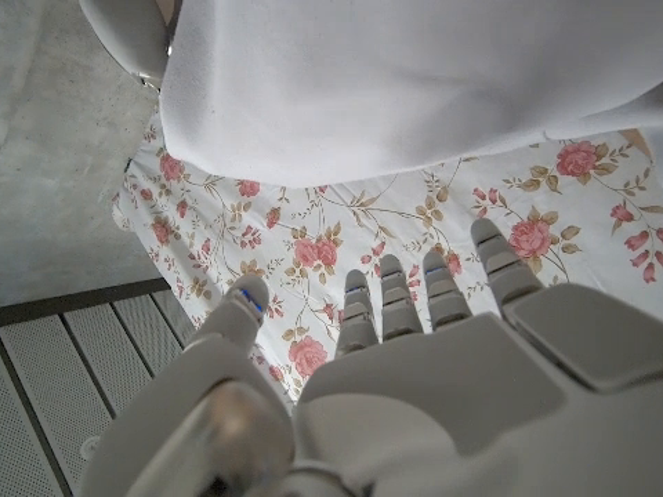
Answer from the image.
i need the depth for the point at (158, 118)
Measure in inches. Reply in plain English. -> About 33.3 inches.
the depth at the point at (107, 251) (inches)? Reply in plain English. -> I'd say 51.4 inches.
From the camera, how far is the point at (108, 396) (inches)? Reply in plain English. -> That's 46.7 inches.
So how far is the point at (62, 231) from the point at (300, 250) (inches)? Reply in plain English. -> Roughly 39.1 inches.
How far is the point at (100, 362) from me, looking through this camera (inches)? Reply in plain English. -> It's about 49.0 inches away.
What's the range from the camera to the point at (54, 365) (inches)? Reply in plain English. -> That's 44.8 inches.
